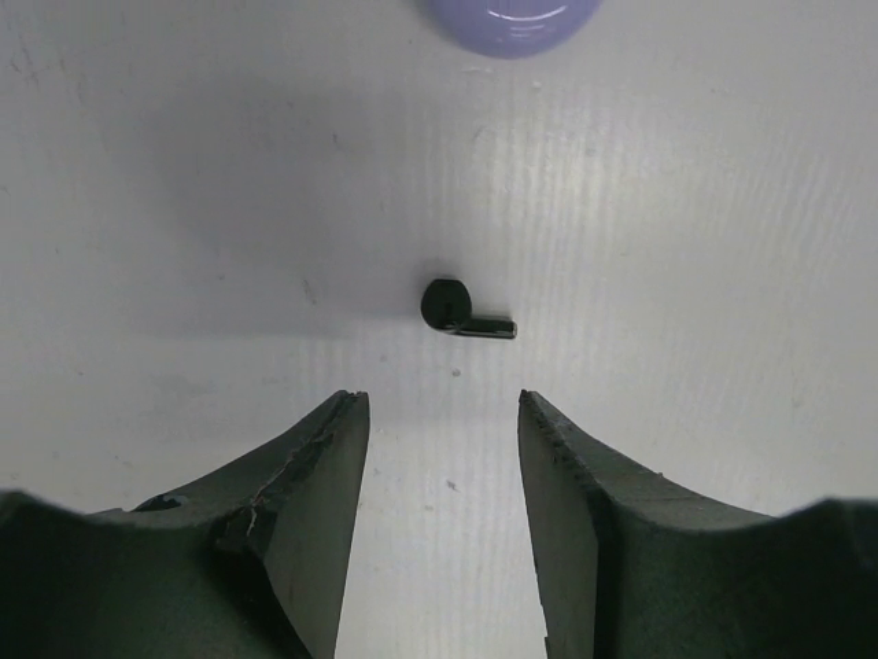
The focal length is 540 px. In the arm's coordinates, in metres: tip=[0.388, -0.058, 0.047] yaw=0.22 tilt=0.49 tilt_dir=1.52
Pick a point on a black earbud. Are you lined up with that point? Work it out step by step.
Black earbud: at (446, 305)
Where the gripper would land: (428, 355)
Offset right in the image ≈ 0.005 m
Offset up in the image ≈ 0.018 m
Image right, in the arm's axes = (cos(yaw), sin(yaw)) = (cos(0.22), sin(0.22)) = (0.976, 0.218)
Image up, in the arm's axes = (-sin(yaw), cos(yaw)) = (-0.218, 0.976)
Move = offset right · image right + offset up · image up = 0.005 · (0.976, 0.218) + 0.018 · (-0.218, 0.976) = (0.001, 0.019) m
Goal = tip + move = (0.388, -0.058) + (0.001, 0.019) = (0.389, -0.039) m
Length of the move = √(0.001² + 0.019²) = 0.019 m
Lined up (within 0.02 m)? 0.019 < 0.02, so yes
